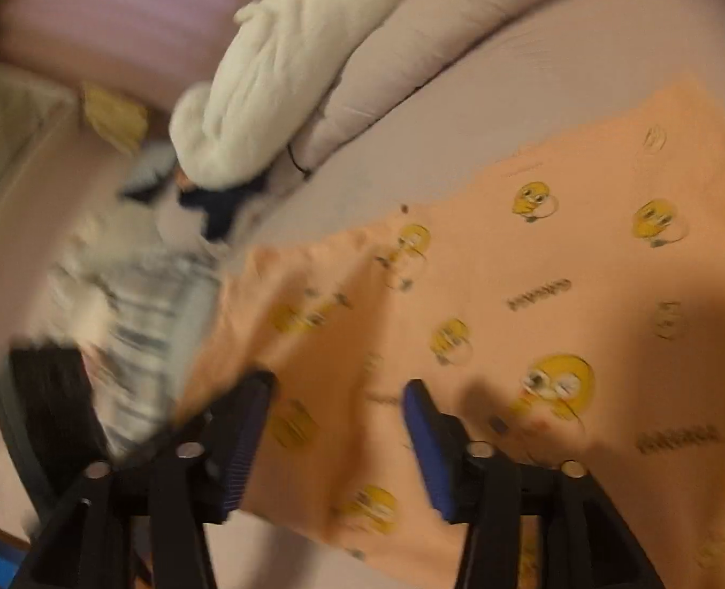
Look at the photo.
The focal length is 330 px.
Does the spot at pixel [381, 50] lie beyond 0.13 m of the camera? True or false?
True
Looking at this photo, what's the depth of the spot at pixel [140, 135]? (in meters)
1.087 m
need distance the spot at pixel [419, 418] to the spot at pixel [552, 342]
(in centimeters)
6.9 cm
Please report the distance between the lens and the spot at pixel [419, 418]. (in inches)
3.9 in
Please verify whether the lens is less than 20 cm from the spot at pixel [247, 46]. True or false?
False
